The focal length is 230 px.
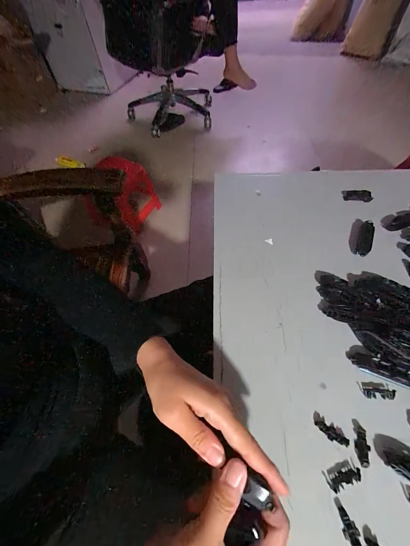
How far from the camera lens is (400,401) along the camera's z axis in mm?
274

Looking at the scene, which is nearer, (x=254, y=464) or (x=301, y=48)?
(x=254, y=464)

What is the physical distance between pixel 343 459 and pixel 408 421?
91 millimetres

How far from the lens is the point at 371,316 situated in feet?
1.019

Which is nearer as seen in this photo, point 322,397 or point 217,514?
point 217,514

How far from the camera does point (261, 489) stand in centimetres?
17.5

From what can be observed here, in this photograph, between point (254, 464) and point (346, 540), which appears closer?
point (254, 464)

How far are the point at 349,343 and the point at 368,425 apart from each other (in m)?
0.091

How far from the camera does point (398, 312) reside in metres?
0.312

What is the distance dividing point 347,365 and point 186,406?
0.223 metres

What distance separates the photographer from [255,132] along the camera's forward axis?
0.454m

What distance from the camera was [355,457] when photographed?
0.811ft

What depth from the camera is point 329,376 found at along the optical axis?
294mm

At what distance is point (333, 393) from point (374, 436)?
0.052 m

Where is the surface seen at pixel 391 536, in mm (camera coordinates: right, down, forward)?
(172, 245, 216)

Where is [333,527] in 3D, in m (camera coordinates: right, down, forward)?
(0.121, 0.242, 0.222)

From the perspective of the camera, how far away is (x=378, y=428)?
0.854 ft

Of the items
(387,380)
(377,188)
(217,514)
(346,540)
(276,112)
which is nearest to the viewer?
(217,514)

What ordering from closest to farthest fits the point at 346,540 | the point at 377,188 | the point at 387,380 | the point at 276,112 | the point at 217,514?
the point at 217,514 → the point at 346,540 → the point at 387,380 → the point at 276,112 → the point at 377,188

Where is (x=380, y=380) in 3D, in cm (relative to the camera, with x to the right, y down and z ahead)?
(21.3, 13.1, 28.4)

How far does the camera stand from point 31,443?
31.1 cm

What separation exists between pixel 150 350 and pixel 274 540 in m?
0.166

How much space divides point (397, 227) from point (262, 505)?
1.521 ft
